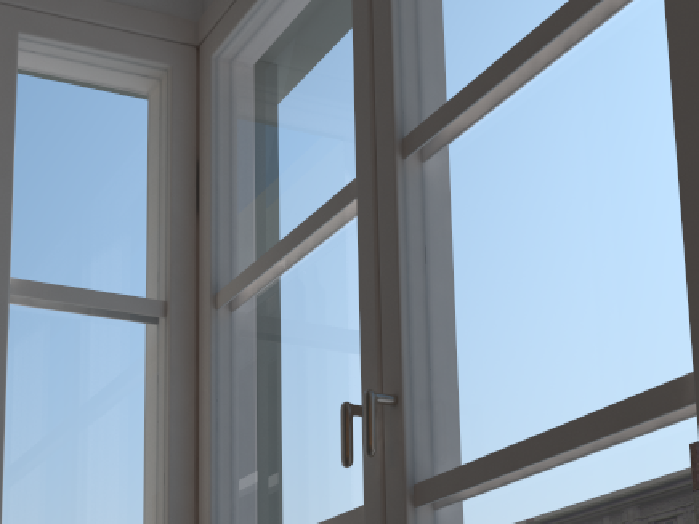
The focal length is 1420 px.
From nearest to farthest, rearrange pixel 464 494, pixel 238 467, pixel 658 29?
1. pixel 464 494
2. pixel 658 29
3. pixel 238 467

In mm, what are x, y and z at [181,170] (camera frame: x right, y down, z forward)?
(-336, -182, 2885)

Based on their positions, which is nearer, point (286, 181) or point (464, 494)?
point (464, 494)

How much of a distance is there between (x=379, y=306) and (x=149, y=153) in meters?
38.9

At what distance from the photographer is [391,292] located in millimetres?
2120

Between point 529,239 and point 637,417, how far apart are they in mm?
26146

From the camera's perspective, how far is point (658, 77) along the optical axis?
2682cm

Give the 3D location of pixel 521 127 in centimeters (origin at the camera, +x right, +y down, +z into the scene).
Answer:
(311, -240, 2749)

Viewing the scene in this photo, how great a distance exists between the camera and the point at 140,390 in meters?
30.7

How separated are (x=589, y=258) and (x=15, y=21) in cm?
2504

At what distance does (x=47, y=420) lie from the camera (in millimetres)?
29759

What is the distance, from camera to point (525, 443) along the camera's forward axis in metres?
1.79

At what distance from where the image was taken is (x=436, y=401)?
36.0m

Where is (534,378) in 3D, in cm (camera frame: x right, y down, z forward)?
(349, 224, 2747)

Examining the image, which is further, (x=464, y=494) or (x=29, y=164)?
(x=29, y=164)

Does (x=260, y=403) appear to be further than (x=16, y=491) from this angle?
Yes

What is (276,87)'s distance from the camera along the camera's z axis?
35.8m

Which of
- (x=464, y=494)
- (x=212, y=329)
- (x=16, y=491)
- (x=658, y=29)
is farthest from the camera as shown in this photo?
(x=16, y=491)

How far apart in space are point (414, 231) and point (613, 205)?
8.49 metres

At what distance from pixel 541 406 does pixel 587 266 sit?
270 centimetres

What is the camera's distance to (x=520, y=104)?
2744 cm

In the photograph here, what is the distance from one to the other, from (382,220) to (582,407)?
2556 cm

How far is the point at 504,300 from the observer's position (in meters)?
27.7
